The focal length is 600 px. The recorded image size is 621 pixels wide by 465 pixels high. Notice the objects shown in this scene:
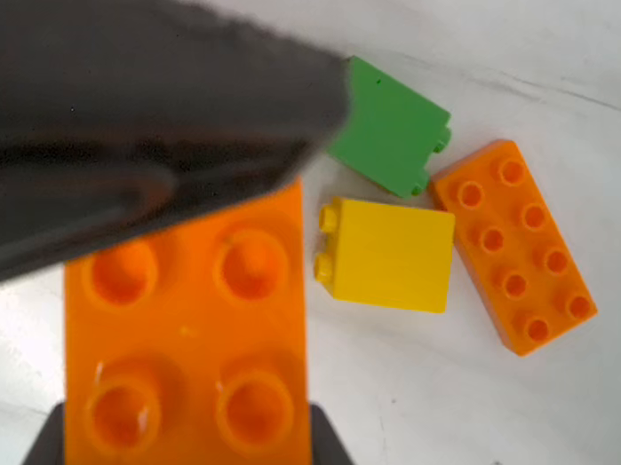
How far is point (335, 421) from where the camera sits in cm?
23.6

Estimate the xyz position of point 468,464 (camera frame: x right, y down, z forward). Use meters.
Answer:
(0.052, 0.074, 0.250)

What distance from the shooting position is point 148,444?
7.7cm

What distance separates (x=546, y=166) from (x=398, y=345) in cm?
8.1

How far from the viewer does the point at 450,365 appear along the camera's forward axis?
0.243 meters

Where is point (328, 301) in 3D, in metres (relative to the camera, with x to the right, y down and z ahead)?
(0.004, 0.021, 0.229)

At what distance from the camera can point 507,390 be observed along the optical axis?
0.249m

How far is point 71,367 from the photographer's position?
0.251 ft

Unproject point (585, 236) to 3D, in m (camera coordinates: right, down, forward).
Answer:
(0.096, -0.002, 0.246)

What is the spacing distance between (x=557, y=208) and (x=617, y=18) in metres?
0.069

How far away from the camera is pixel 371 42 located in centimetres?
21.8

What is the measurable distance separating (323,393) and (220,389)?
15.9 centimetres

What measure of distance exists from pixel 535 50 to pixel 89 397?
20.7cm

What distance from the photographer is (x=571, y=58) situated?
23.5cm

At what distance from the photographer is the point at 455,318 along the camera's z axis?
0.241m

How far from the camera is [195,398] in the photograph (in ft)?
0.260
